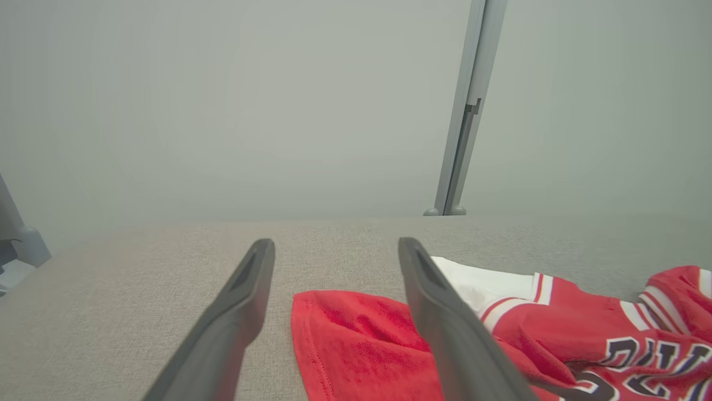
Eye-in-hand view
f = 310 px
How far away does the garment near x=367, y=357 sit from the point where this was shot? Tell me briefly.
The camera is 205 mm from the garment near x=367, y=357.

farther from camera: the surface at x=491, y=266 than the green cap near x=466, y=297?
I don't see a green cap.

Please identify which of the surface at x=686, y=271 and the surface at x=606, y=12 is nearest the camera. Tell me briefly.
Should be the surface at x=686, y=271.

